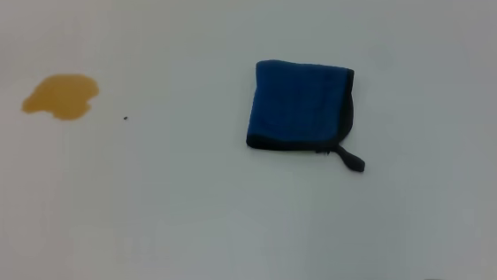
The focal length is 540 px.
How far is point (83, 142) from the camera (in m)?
0.57
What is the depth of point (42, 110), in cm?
58.9
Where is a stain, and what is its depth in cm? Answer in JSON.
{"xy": [64, 96], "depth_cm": 59.9}
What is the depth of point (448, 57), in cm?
63.4
